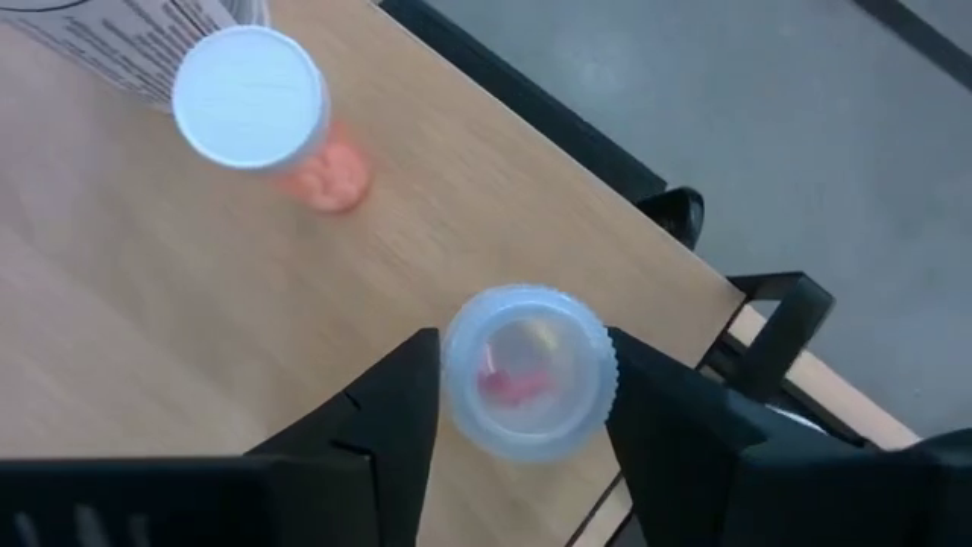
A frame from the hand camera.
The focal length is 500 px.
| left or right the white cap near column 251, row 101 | left |
